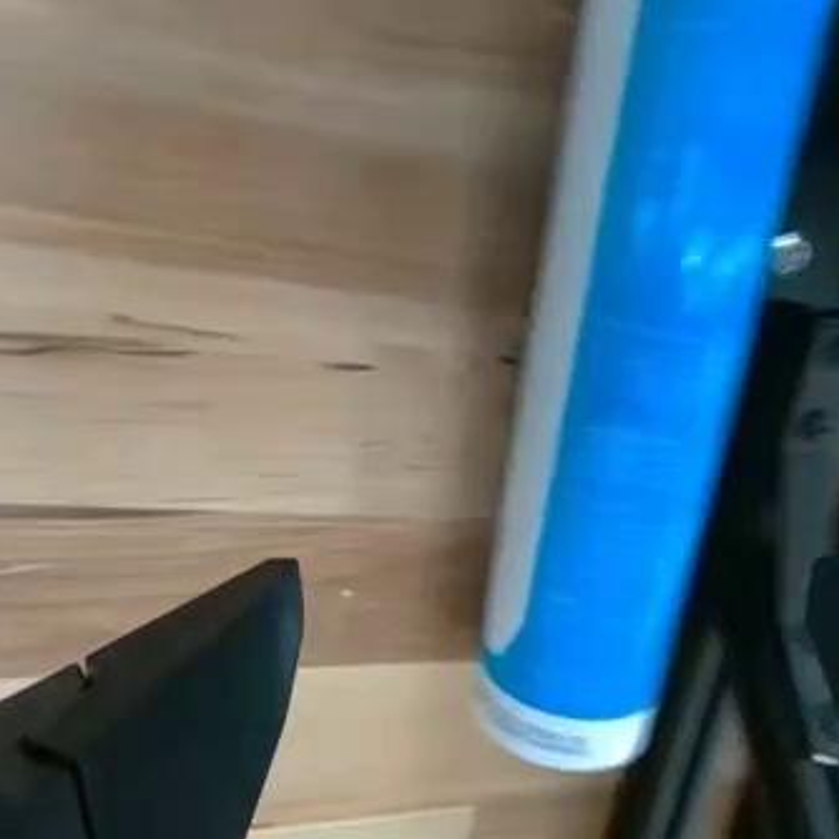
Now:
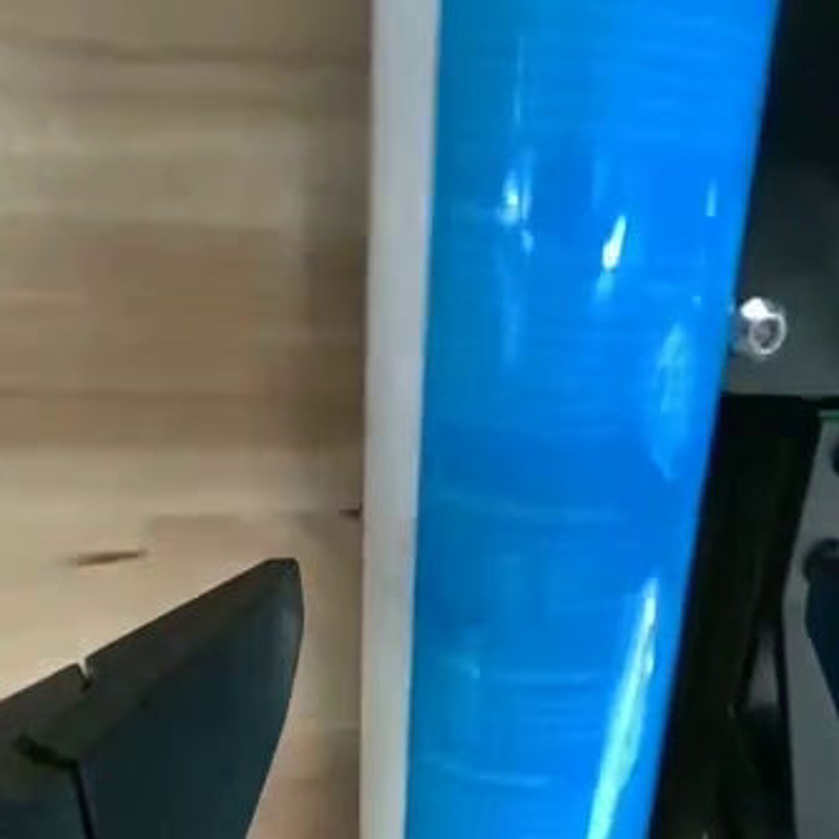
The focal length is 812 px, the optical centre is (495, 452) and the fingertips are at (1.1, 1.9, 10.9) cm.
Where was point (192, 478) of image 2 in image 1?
[410, 320]
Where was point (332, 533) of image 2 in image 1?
[491, 371]
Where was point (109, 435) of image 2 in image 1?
[365, 284]
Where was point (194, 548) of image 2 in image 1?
[406, 369]
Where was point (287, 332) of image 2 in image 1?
[474, 228]
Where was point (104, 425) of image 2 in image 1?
[363, 277]
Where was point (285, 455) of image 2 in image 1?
[465, 313]
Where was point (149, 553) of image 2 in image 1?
[380, 368]
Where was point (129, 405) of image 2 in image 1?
[379, 266]
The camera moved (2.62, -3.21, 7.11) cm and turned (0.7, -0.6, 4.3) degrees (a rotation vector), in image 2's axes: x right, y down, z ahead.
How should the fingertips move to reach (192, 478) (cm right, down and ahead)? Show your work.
In image 1: (410, 320)
Lens distortion: small
Corrected for the turn = (410, 320) rotated by (-0.7, 0.6, -4.3) degrees = (409, 337)
Parallax in x = 409 - 192 = 217 px
Pixels from centre = 409 - 495 = -86 px
Depth = (focal length × move right - pixels from centre × move ahead) / parallax = (812 × 2.62 - (-86) × 7.11) / 217 = (2127.44 - (-611.46)) / 217 = 2738.9 / 217 = 12.6 cm
Right of the camera = (x - centre x) × depth / focal length = (192 - 495) × 12.6 / 812 = -4.7 cm
Down from the camera = (y - centre y) × depth / focal length = (478 - 452) × 12.6 / 812 = 0.4 cm
From the fingertips = (right, down, depth) - fingertips = (-4.7, 0.4, 12.6) - (1.1, 1.9, 10.9) = (-5.8, -1.5, 1.7) cm
Between the fingers? no
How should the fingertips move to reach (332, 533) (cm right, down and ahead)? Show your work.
In image 1: (491, 371)
Lens distortion: small
Corrected for the turn = (491, 371) rotated by (-0.7, 0.6, -4.3) degrees = (494, 381)
Parallax in x = 494 - 332 = 162 px
Pixels from centre = 494 - 495 = -1 px
Depth = (focal length × move right - pixels from centre × move ahead) / parallax = (812 × 2.62 - (-1) × 7.11) / 162 = (2127.44 - (-7.11)) / 162 = 2134.55 / 162 = 13.2 cm
Right of the camera = (x - centre x) × depth / focal length = (332 - 495) × 13.2 / 812 = -2.6 cm
Down from the camera = (y - centre y) × depth / focal length = (533 - 452) × 13.2 / 812 = 1.3 cm
From the fingertips = (right, down, depth) - fingertips = (-2.6, 1.3, 13.2) - (1.1, 1.9, 10.9) = (-3.7, -0.6, 2.3) cm
Between the fingers? no
